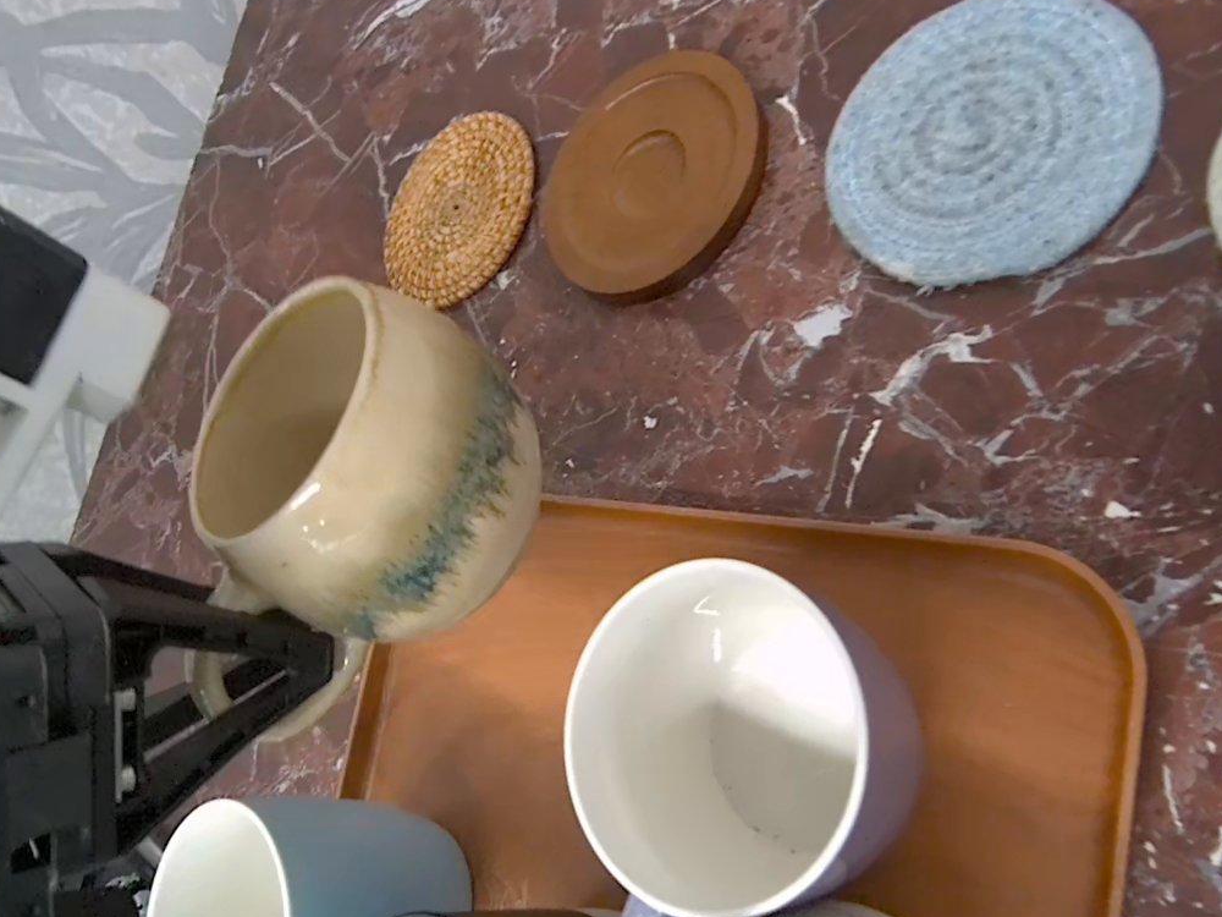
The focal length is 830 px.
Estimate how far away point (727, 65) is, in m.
0.358
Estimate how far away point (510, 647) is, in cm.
37.0
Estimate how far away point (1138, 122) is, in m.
0.265
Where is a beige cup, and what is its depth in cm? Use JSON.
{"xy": [363, 460], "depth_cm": 21.9}
